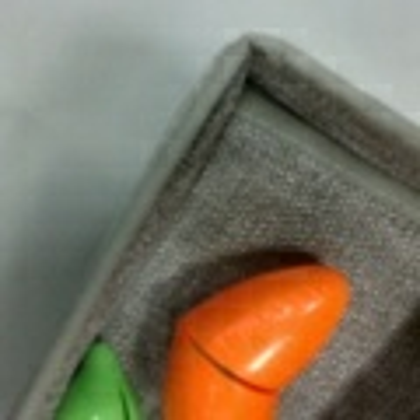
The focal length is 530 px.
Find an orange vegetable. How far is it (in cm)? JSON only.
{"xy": [257, 341], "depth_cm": 14.6}
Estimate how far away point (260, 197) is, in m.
0.16
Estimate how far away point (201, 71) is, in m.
0.25
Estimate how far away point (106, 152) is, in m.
0.25
